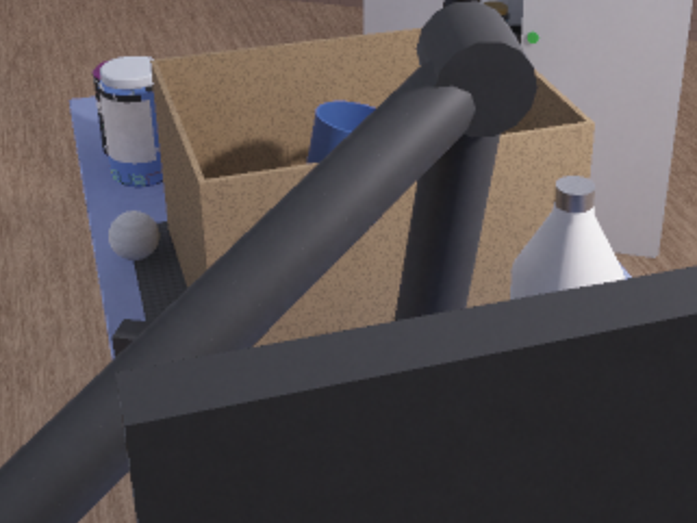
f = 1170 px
Quick one: how much further out is the jar at (131,120) than the spot at (198,317) in m? Compared with the spot at (198,317), the jar at (131,120) is farther from the lens by 0.78 meters.
camera to the spot at (459,257) distance pls
Report lengths in m. The distance from the camera to the spot at (459,257) is 0.82 meters.
If I drew a straight line from the ball at (133,235) to the jar at (131,120), how long would it be in m? The real-world distance between the ball at (133,235) and the jar at (131,120) is approximately 0.20 meters.
Find the distance between the spot at (300,139) and the spot at (120,150). Report lengths in m. The distance of the spot at (300,139) from the spot at (120,150) is about 0.24 meters.
Can you tell how far the ball at (133,235) is from the camera in m? In camera coordinates, the ball at (133,235) has a depth of 1.33 meters.
From the viewpoint of this shot, is the spot at (120,150) under 3 meters away? (yes/no) Yes.
Going by depth from the camera, is the spot at (300,139) the nearer one relative to the spot at (216,198)? (yes/no) No.
